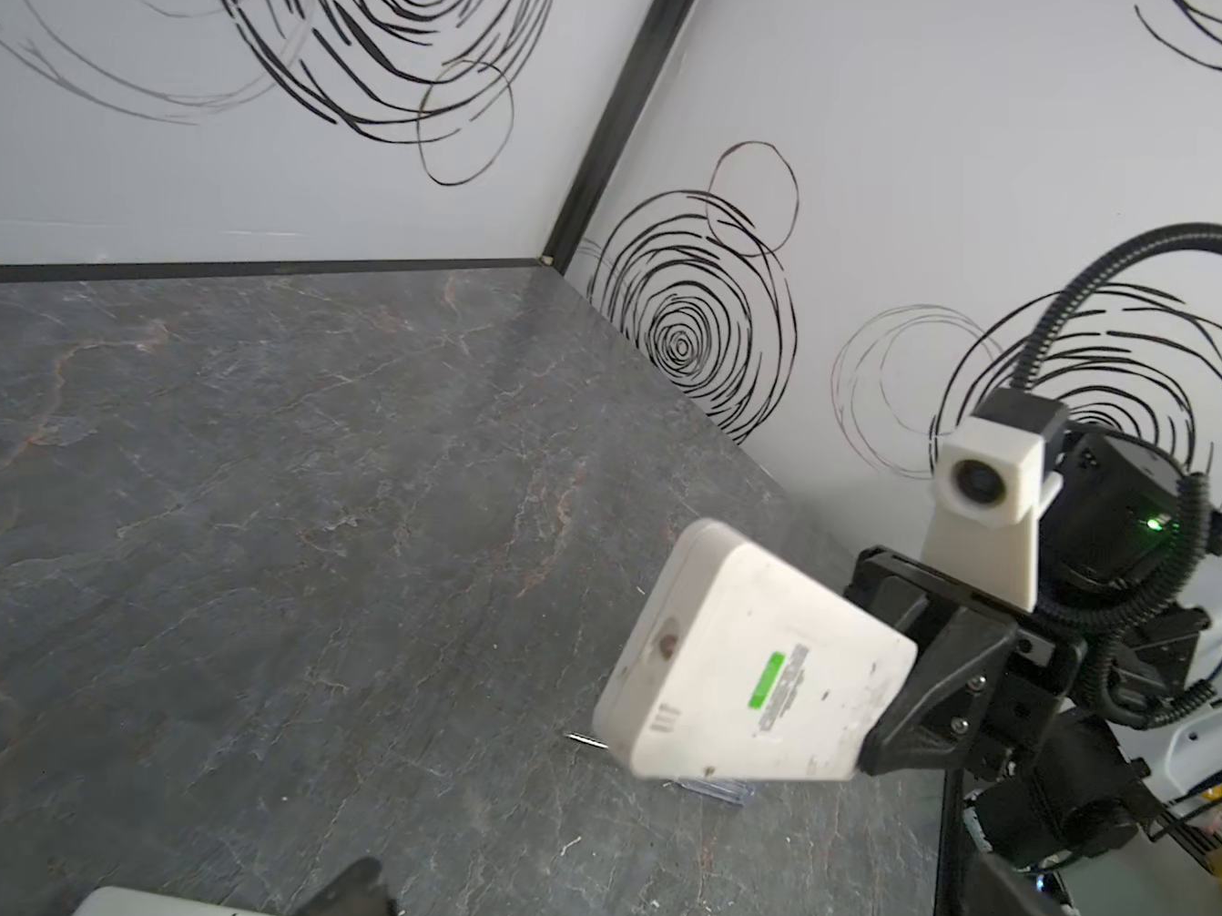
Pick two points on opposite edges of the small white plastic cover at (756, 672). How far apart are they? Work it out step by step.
Real span ~ 5.4 cm
Opposite edges: (698, 777), (810, 577)
Span in pixels = sqrt((810 - 698)**2 + (777 - 577)**2) = 229 px
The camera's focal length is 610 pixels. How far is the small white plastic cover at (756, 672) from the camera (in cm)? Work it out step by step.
Distance = focal length * real span / span in pixels = 610 * 5.4 / 229 = 14.4 cm
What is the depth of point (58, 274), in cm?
39.0
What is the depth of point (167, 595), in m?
0.304
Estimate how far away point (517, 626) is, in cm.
41.1
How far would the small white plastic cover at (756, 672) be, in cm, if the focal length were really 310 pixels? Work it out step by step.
Distance = focal length * real span / span in pixels = 310 * 5.4 / 229 = 7.3 cm
